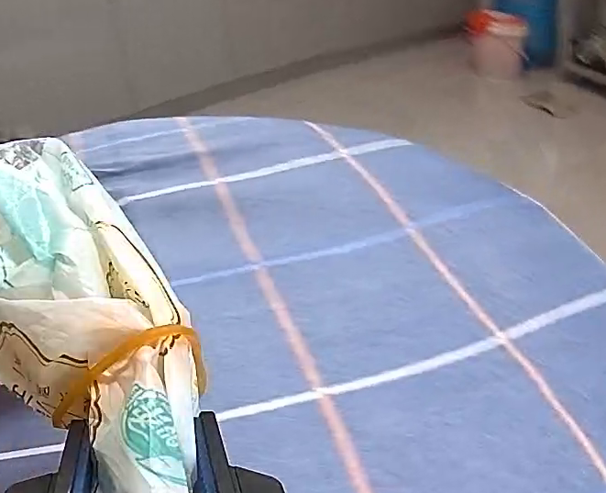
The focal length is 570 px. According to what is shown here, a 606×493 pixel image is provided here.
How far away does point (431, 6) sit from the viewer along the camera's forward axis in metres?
2.666

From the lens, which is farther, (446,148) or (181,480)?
(446,148)

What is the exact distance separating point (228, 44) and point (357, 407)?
6.588 feet

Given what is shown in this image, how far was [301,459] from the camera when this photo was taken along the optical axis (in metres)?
0.205

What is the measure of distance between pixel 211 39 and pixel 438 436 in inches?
78.23

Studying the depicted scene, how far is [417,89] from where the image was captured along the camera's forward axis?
221.7 cm

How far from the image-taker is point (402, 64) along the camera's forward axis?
2.467 metres

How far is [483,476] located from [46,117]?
71.56 inches

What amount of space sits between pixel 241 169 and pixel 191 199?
47 millimetres

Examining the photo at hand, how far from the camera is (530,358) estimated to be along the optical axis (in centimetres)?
24.0

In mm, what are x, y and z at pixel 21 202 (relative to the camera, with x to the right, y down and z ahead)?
(-69, -12, 128)

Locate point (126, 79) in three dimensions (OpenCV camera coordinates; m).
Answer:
(-0.581, -0.584, 1.827)

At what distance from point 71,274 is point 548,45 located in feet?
9.147

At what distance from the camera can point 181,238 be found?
0.324 metres

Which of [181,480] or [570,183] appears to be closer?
[181,480]

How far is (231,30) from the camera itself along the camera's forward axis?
6.616ft

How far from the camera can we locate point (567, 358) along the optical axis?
0.238 meters

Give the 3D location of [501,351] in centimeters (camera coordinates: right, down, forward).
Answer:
(9.3, 4.4, 24.6)

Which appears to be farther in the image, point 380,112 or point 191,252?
point 380,112

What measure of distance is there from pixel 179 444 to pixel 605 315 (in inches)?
9.49

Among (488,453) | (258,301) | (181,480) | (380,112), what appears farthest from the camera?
(380,112)

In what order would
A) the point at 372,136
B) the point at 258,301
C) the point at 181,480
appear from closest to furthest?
the point at 181,480 < the point at 258,301 < the point at 372,136

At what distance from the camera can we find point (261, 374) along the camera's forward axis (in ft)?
0.791
